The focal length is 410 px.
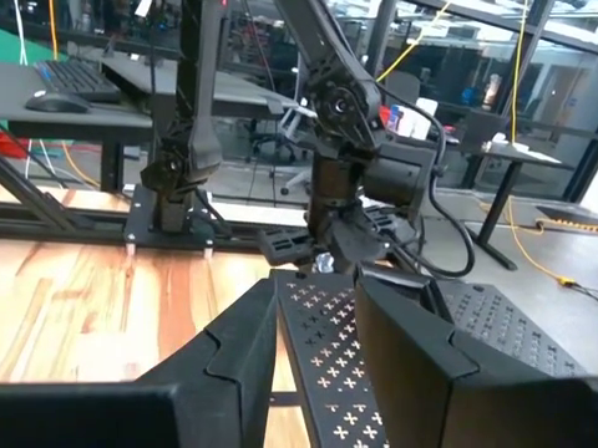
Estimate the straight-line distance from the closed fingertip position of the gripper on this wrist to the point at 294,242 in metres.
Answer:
0.395

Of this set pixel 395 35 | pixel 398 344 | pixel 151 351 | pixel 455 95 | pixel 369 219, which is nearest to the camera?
pixel 398 344

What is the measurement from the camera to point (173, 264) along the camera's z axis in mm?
547

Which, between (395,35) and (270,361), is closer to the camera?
(270,361)

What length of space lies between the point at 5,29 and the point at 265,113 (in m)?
3.014

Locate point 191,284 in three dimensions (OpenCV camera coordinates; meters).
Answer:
(-0.139, 0.078, 0.516)

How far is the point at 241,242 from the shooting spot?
0.619 metres

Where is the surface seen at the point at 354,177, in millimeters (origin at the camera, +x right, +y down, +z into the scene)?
(62, -52, 455)

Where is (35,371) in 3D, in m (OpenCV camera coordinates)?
(-0.234, 0.131, 0.346)

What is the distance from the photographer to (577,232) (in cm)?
403.2

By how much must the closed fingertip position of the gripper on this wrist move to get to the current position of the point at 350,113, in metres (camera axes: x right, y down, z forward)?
(0.047, -0.132, 0.307)

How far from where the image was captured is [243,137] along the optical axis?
3.702 meters

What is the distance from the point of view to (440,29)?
3.555m

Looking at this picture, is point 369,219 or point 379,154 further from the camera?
point 369,219

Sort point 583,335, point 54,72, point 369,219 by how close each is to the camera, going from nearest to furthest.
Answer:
point 369,219 < point 54,72 < point 583,335

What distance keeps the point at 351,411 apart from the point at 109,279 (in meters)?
0.382

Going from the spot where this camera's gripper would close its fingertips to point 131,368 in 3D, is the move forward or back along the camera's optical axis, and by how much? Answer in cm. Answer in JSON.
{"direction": "forward", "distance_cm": 26.5}

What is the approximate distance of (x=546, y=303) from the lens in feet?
8.452

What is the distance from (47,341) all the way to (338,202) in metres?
0.333

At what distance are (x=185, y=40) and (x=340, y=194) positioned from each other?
26.5 cm

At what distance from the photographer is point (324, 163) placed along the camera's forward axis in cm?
45.0

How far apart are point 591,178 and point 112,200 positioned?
5294 millimetres

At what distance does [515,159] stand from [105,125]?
259.8 centimetres

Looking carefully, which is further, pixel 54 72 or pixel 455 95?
pixel 455 95

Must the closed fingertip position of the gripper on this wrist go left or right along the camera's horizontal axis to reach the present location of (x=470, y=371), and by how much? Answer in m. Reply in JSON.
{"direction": "right", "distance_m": 0.019}

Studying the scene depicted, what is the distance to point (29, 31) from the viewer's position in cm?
297.6

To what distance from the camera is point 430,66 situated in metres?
3.644
